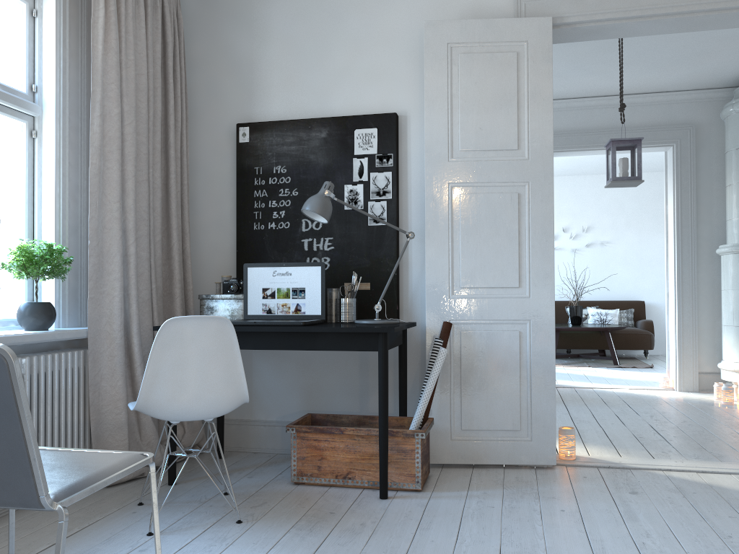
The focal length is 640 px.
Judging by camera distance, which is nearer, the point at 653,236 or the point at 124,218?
the point at 124,218

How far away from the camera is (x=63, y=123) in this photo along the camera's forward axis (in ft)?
10.0

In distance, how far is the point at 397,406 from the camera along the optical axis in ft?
11.7

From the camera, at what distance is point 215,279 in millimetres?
3801

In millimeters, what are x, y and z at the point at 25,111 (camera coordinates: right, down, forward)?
(-1581, -816, 2942)

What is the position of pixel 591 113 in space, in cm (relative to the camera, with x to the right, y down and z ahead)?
(217, -171, 625)

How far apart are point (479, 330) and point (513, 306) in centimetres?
21

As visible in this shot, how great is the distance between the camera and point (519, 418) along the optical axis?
3308 mm

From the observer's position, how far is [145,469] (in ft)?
10.4

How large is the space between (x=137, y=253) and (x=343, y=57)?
1.59 metres

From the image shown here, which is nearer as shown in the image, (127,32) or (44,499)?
(44,499)

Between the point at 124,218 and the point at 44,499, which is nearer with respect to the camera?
the point at 44,499

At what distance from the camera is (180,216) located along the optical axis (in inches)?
143

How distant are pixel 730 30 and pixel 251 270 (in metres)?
3.91

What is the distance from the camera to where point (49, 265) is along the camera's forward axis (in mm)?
2771

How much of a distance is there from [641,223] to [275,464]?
8194 millimetres

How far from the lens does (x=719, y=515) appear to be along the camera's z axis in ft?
8.51

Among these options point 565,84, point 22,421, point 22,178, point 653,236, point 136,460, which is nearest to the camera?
point 22,421

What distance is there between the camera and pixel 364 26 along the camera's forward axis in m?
3.62

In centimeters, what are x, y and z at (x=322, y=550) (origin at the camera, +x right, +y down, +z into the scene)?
(-17, 92, 225)

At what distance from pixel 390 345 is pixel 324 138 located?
1334 mm

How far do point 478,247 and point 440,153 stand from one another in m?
0.53

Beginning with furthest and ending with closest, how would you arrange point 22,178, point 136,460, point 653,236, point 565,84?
point 653,236 > point 565,84 > point 22,178 > point 136,460
